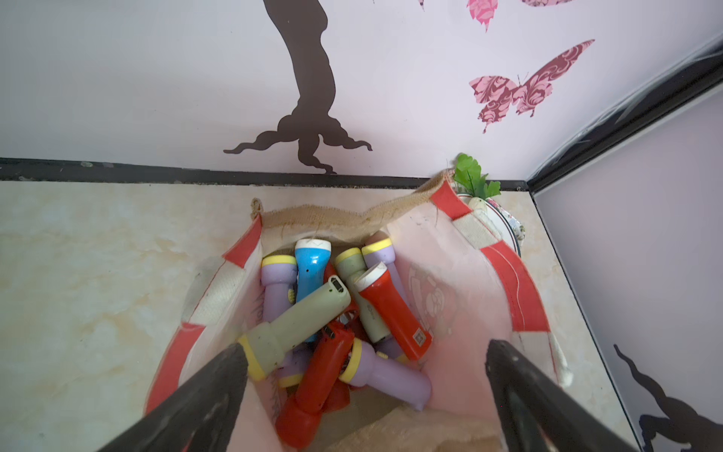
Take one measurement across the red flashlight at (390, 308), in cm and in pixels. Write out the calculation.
Actual size ≈ 12.1 cm
Opposite edges: (367, 271), (421, 356)
Size in the image = √((421 − 367)² + (356 − 271)²) = 101 px
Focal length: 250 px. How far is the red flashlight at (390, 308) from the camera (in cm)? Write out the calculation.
Distance = focal length × actual size ÷ size in the image = 250 × 12.1 ÷ 101 = 30.0 cm
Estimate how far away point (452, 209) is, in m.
0.25
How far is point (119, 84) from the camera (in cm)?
29.5
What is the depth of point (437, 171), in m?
0.58
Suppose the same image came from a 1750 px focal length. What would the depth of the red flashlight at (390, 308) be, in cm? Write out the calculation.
Distance = focal length × actual size ÷ size in the image = 1750 × 12.1 ÷ 101 = 209.7 cm
